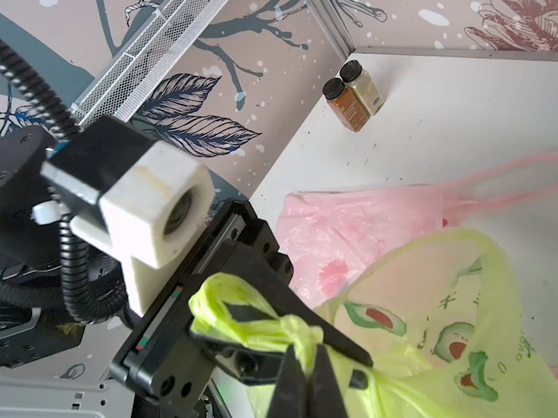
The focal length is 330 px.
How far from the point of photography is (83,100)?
0.577 metres

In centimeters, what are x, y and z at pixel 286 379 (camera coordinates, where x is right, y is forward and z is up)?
(0.2, 8.3, -3.7)

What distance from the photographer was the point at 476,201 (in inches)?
17.96

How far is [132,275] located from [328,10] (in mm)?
817

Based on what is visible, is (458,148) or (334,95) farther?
(334,95)

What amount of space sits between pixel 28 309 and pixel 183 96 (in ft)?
1.779

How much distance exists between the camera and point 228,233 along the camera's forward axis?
0.639 feet

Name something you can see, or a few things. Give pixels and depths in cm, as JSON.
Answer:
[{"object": "pink bag", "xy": [366, 216], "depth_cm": 54.6}]

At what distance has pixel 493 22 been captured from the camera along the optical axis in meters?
0.534

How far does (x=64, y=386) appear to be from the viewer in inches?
17.26

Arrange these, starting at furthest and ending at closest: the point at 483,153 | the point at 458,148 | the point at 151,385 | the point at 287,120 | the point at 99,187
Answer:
the point at 287,120
the point at 458,148
the point at 483,153
the point at 151,385
the point at 99,187

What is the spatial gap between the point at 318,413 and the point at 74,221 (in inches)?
4.50

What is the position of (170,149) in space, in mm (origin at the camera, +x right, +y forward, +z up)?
(-38, 120, 20)

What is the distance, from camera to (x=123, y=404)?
0.471 m

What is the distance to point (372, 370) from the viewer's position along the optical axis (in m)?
0.152

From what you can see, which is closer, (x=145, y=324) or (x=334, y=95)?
(x=145, y=324)

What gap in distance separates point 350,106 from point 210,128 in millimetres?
321

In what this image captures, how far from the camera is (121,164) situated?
4.54 inches
